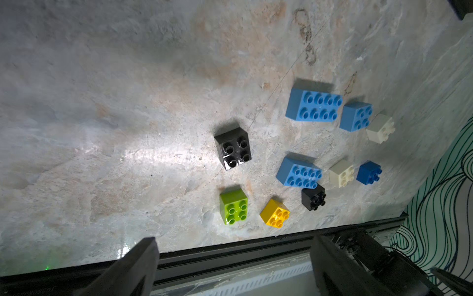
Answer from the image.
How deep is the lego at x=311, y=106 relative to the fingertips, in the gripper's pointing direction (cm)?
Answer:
Approx. 13 cm.
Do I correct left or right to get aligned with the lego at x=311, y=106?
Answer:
Right.
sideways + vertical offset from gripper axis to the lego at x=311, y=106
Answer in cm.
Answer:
Right: 9 cm; up: 4 cm.
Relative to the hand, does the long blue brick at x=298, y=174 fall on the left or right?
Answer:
Right.
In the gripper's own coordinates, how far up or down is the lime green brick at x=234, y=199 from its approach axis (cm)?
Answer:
Down: 5 cm.
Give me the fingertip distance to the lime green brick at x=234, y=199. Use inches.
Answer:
Approx. 4 in.
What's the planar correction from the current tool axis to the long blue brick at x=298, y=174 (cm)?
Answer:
Right: 9 cm; down: 4 cm.
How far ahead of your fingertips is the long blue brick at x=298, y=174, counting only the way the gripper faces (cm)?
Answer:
Approx. 12 cm.
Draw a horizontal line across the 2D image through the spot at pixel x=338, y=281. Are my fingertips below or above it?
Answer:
Above.
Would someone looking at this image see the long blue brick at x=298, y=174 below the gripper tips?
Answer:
No.
